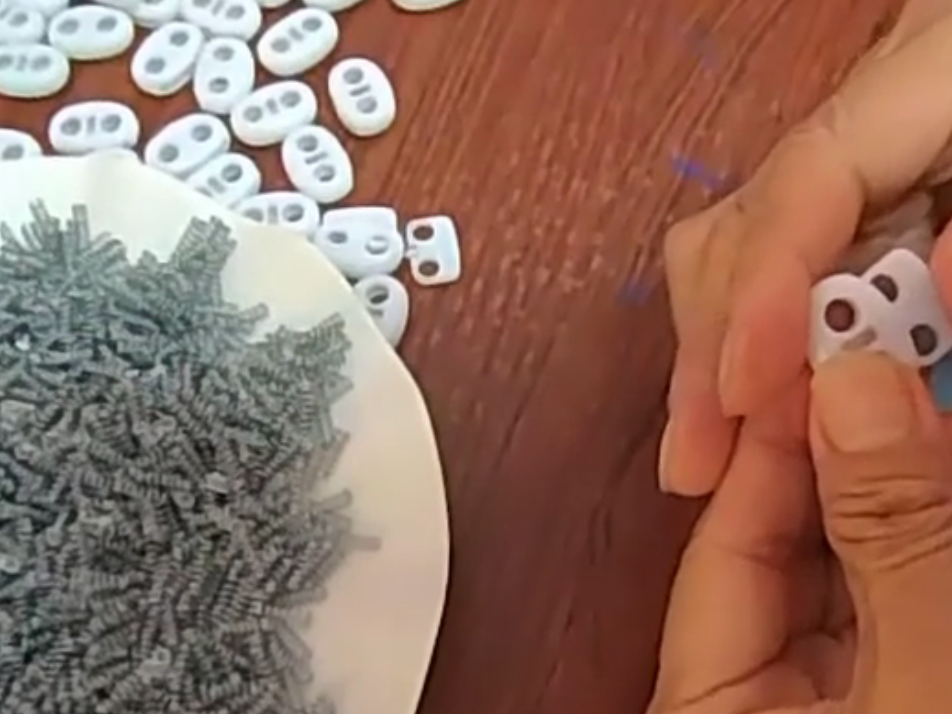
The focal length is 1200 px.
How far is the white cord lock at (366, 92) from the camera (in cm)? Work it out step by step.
Edge pixels: (362, 57), (362, 138)
True span ≈ 2.1 cm
Apparent span = 138 - 57 = 81 px
Depth = focal length × true span / apparent span = 1200 × 2.1 / 81 = 31.1 cm
